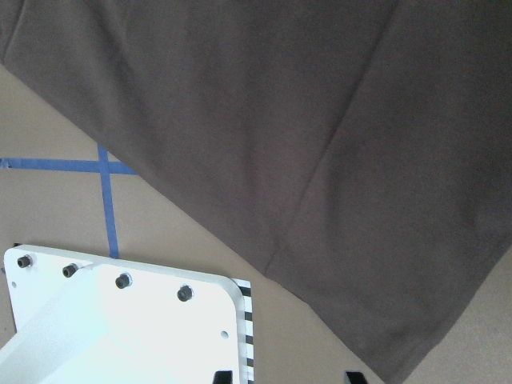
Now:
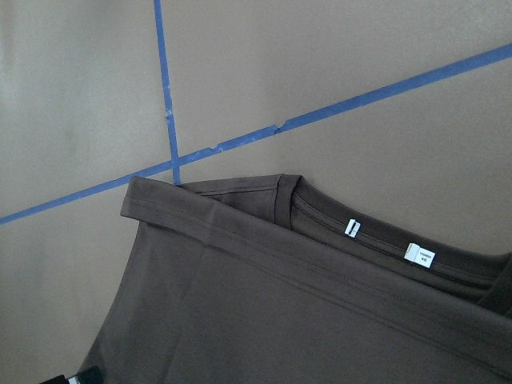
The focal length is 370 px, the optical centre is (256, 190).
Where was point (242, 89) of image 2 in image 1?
out of view
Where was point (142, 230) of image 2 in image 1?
out of view
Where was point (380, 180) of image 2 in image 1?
out of view
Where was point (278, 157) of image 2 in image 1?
out of view
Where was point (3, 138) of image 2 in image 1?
out of view
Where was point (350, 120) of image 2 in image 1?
out of view
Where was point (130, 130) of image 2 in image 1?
out of view
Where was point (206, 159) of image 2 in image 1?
out of view
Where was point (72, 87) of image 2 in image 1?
out of view
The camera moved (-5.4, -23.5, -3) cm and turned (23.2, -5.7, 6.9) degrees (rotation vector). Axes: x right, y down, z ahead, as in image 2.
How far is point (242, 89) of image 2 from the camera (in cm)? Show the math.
Same point in image 1: out of view, so can't triangulate
Depth ≈ 37.7 cm
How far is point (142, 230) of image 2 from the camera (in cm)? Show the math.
Same point in image 1: out of view, so can't triangulate
Depth ≈ 41.8 cm
